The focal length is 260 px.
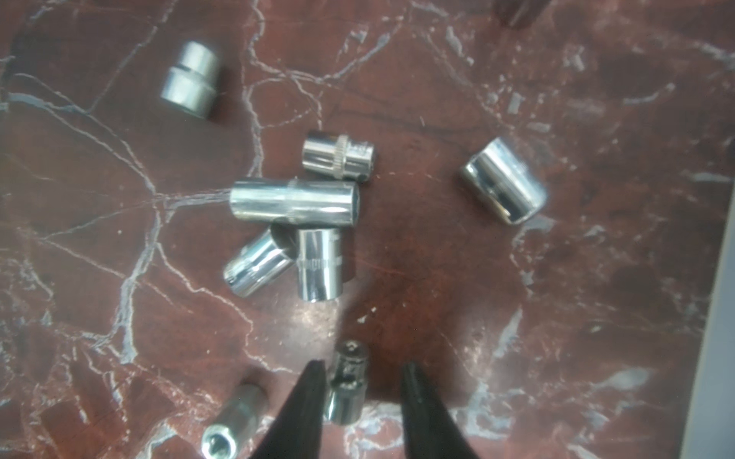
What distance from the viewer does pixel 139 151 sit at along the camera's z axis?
0.121m

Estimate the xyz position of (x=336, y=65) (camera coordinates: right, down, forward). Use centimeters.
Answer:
(-1.0, -6.1, 10.5)

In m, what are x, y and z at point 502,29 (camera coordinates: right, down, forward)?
(0.052, -0.067, 0.095)

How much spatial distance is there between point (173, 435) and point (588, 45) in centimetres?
23.9

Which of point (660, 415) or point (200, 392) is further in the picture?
point (200, 392)

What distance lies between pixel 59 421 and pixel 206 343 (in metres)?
0.104

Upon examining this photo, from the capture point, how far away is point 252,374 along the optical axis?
0.396 feet

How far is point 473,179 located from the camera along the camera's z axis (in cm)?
8.9

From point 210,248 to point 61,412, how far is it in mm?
128

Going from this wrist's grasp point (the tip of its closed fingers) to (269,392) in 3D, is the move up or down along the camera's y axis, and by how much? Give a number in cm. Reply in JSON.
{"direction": "down", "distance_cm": 2.2}

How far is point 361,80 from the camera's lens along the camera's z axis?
104 millimetres

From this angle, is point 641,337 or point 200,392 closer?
point 641,337

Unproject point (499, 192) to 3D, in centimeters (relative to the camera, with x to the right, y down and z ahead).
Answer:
(4.6, -1.0, 8.6)

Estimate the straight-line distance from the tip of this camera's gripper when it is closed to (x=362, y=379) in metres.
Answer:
0.009

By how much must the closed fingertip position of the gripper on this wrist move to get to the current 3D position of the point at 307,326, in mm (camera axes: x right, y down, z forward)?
(-24, -9, 20)

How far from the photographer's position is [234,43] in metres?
0.111

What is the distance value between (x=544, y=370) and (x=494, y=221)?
0.191ft

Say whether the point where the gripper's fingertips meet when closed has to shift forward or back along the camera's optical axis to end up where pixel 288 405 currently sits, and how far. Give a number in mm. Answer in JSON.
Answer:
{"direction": "back", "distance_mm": 24}

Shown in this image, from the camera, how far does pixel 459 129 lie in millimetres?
100

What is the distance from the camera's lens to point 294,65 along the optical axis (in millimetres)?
107

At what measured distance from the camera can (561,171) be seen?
0.095 metres

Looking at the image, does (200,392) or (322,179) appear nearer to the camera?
(322,179)

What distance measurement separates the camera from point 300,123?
0.357 feet

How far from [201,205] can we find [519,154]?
135mm

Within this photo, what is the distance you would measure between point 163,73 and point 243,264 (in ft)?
0.300
